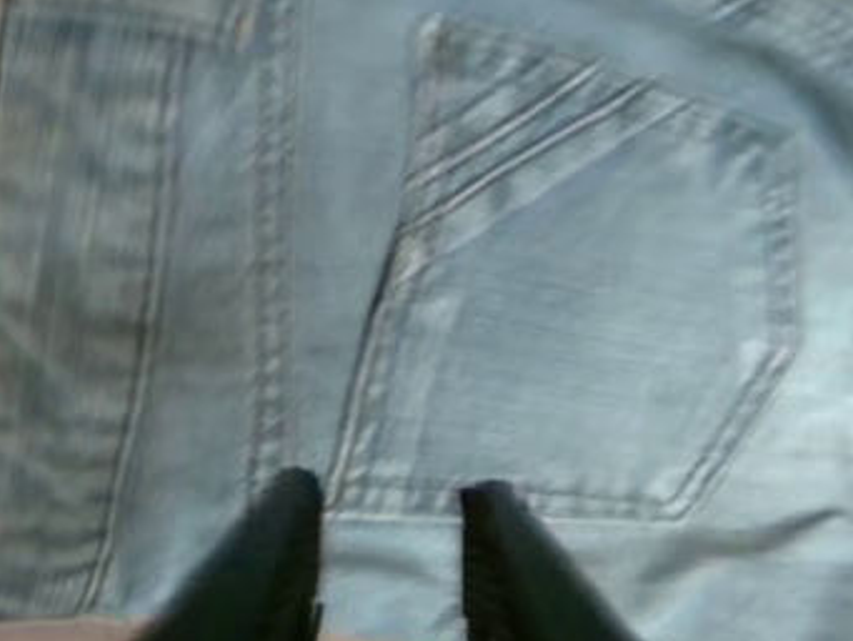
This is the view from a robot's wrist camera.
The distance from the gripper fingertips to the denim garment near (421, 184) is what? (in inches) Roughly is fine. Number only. 6
